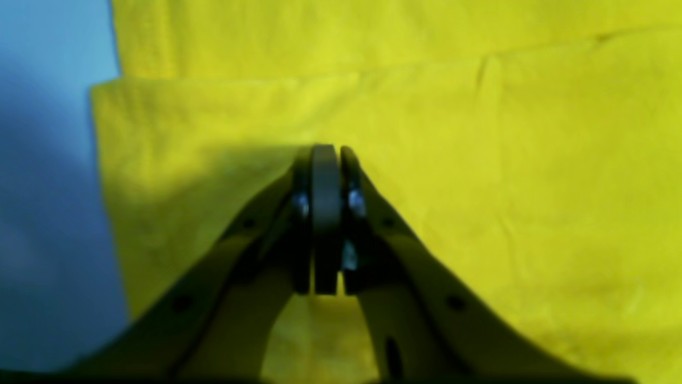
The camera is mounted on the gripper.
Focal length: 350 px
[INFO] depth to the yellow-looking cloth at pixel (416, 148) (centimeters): 14
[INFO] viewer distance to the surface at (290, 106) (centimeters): 13
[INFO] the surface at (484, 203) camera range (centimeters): 14
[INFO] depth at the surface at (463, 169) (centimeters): 14
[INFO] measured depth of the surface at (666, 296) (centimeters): 14
